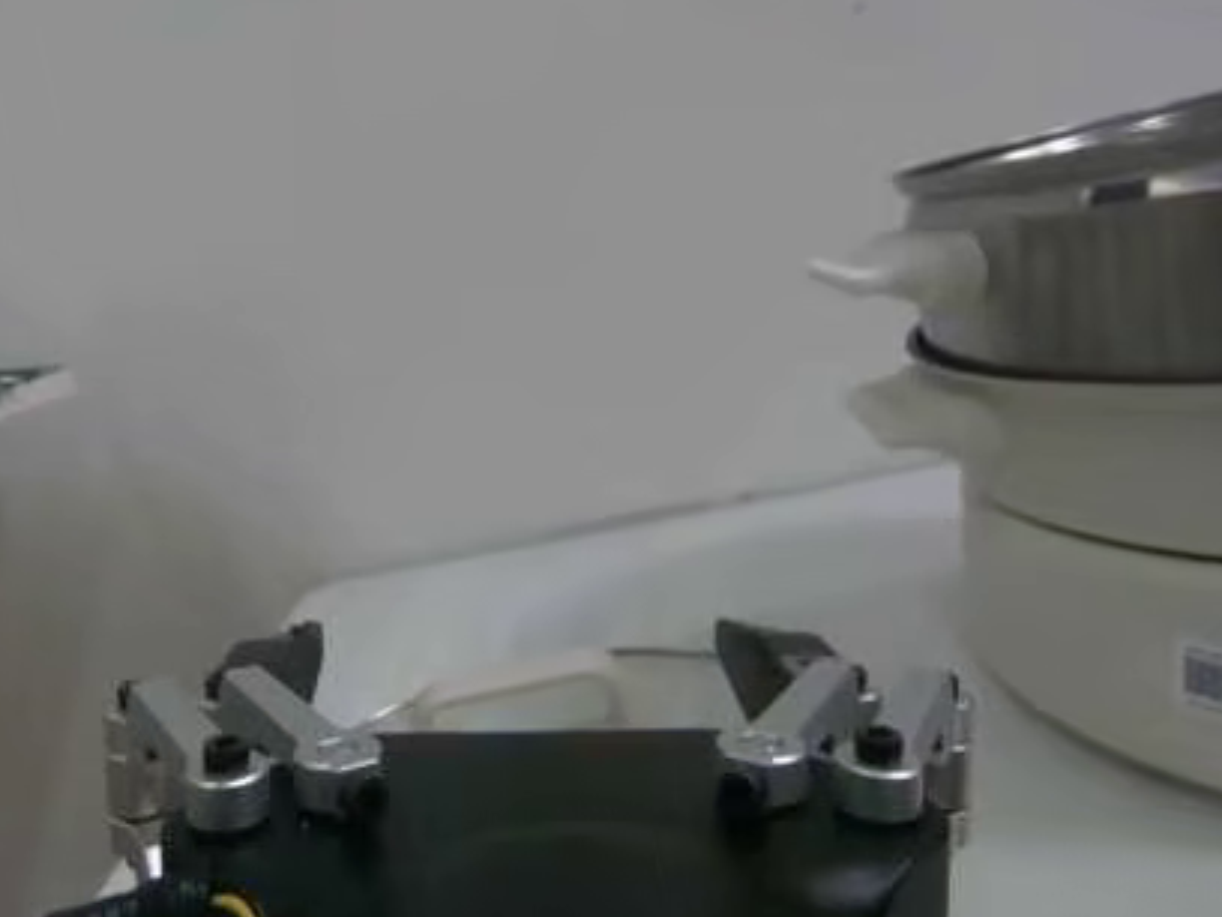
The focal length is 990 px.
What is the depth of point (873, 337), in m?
0.70
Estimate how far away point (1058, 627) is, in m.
0.35
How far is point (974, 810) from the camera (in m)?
0.35
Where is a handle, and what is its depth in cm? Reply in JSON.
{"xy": [923, 265], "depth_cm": 34.9}
